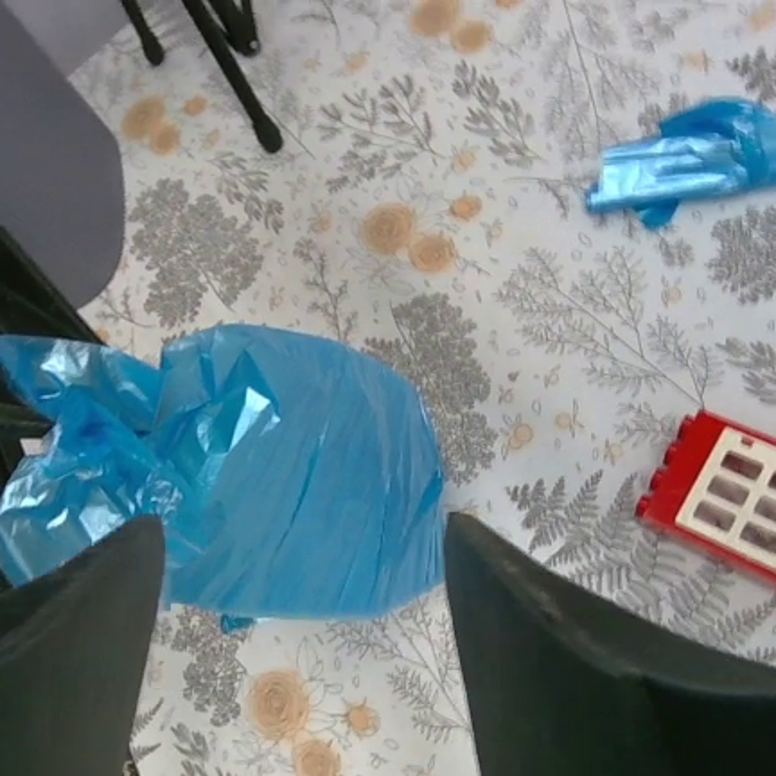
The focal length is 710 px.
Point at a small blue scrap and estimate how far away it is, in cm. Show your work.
Position in the image: (723, 148)
Endpoints: (679, 114), (708, 197)
Span in the image = √((708 - 679)² + (197 - 114)²) = 88 px
Actual span ≈ 5.0 cm
Depth = focal length × actual span / span in the image = 710 × 5.0 / 88 = 40.3 cm
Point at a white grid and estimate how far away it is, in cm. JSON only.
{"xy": [773, 462], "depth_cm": 33.8}
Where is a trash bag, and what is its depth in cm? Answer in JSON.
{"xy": [282, 457], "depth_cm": 18.7}
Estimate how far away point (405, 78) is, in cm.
52.7
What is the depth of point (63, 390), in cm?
18.0
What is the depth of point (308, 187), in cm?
53.4
